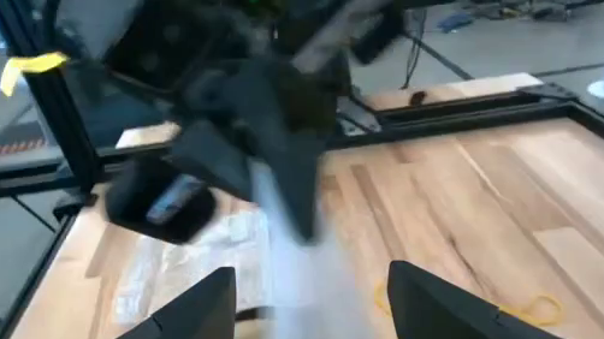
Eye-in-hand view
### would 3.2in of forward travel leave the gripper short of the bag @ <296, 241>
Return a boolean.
false

